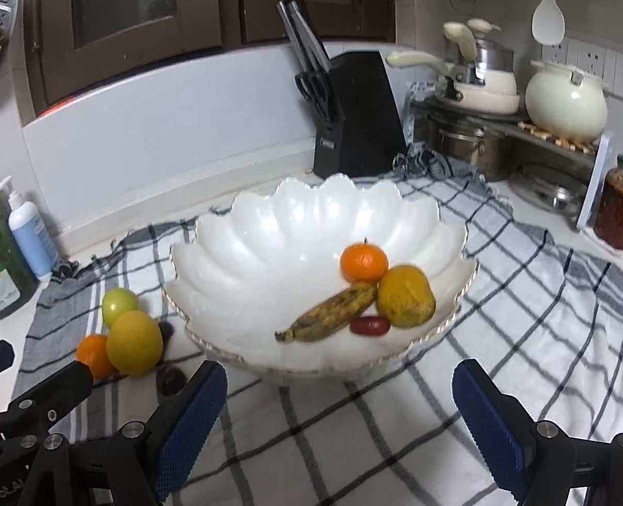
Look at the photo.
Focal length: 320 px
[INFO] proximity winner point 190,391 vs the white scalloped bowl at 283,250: point 190,391
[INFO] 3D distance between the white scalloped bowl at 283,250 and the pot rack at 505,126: 419 mm
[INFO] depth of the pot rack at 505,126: 436 mm
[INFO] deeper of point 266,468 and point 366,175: point 366,175
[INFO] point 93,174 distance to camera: 436 mm
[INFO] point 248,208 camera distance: 381 mm
